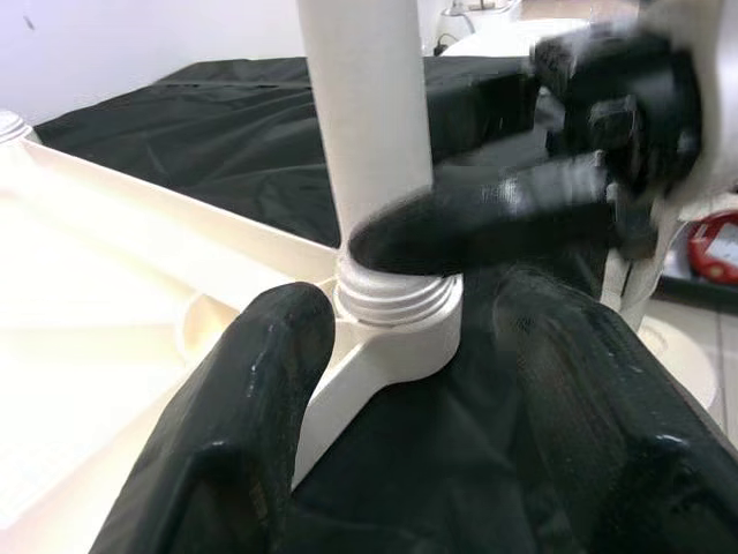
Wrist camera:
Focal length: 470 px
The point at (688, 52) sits 0.116 metres from the camera.
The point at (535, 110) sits 0.180 metres from the camera.
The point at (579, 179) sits 0.114 metres from the camera.
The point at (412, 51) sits 0.127 metres from the camera.
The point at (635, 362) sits 0.063 metres from the camera.
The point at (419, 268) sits 0.132 metres from the camera.
